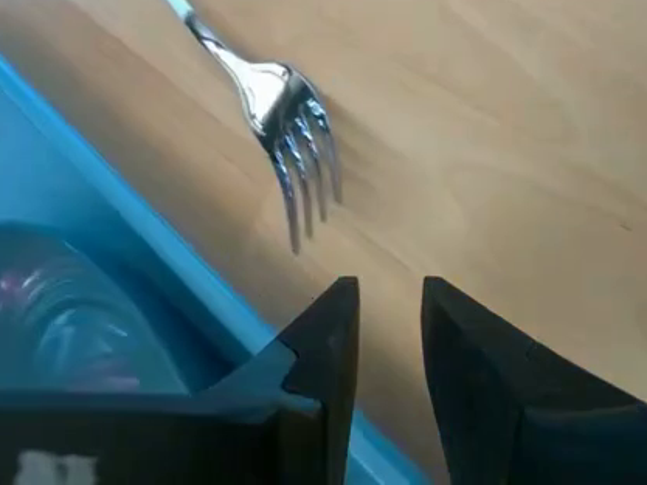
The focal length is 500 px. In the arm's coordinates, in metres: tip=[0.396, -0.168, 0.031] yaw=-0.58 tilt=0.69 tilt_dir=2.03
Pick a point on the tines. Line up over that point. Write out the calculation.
Tines: pixel (306, 174)
Spot straight below the gripper: (441, 282)
Gap right in the image ≈ -0.043 m
Gap up in the image ≈ 0.029 m
Image right, in the arm's axes = (cos(yaw), sin(yaw)) = (cos(-0.58), sin(-0.58)) = (0.836, -0.548)
Image up, in the arm's axes = (-sin(yaw), cos(yaw)) = (0.548, 0.836)
Move = gap right × image right + gap up × image up = -0.043 × (0.836, -0.548) + 0.029 × (0.548, 0.836) = (-0.020, 0.048) m
Target = tip + move = (0.396, -0.168) + (-0.020, 0.048) = (0.376, -0.120) m
Distance to move = √((-0.020)² + 0.048²) = 0.052 m
Lined up to begin with (within 0.02 m)? 0.052 ≥ 0.02, so no
